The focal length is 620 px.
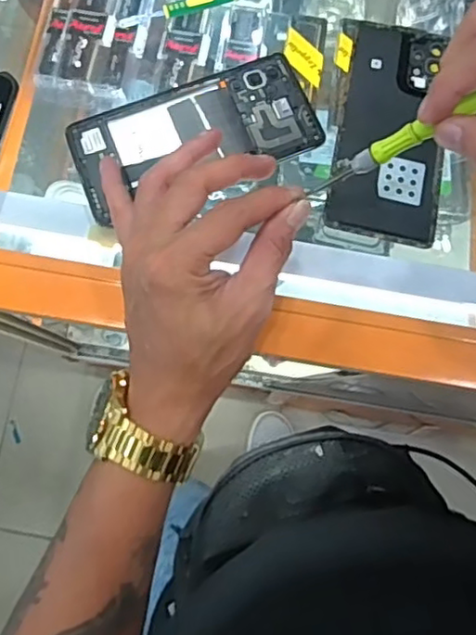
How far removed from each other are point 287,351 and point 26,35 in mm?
531

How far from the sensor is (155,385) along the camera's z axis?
1.073 feet

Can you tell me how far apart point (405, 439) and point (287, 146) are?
1.082 meters

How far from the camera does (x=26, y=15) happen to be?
66.1cm

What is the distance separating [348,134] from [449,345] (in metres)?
0.145

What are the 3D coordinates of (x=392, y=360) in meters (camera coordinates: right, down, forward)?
(0.089, 0.021, 0.382)

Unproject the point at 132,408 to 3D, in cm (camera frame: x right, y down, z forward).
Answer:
(-5.6, 4.3, 33.7)

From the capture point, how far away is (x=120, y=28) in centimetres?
64.1

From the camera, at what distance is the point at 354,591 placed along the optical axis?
0.427 m

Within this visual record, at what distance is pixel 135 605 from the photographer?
0.360 m

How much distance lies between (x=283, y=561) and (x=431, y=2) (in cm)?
81.9

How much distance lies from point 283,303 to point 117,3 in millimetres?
456

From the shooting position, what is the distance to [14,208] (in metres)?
0.387

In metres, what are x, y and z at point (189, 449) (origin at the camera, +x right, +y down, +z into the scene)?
(-0.026, 0.064, 0.342)

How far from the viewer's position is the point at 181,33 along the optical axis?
2.164 ft

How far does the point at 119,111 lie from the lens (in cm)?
38.5

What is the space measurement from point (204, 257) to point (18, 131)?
1.509 ft

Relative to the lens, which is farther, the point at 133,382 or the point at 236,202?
the point at 133,382

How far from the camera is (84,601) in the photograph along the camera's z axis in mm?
342
